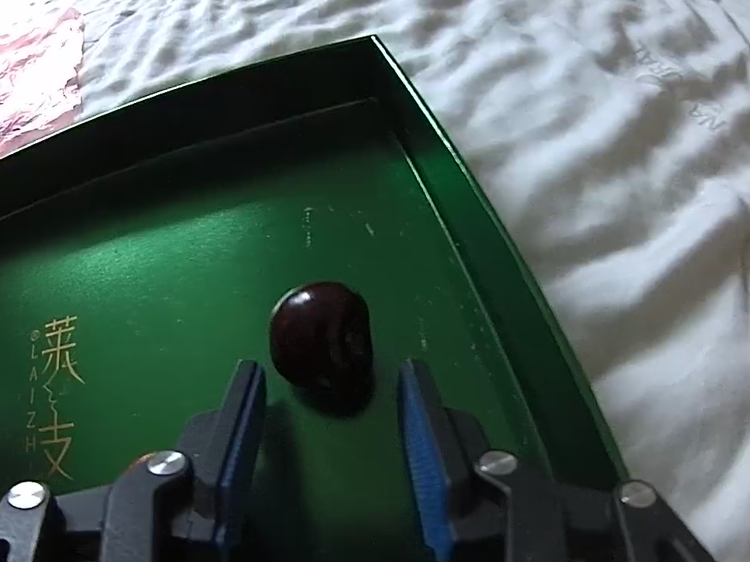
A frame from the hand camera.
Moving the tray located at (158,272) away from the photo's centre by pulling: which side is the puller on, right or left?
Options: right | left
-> left
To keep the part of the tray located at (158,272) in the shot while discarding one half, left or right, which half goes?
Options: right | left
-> right
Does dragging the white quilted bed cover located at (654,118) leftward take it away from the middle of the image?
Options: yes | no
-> no
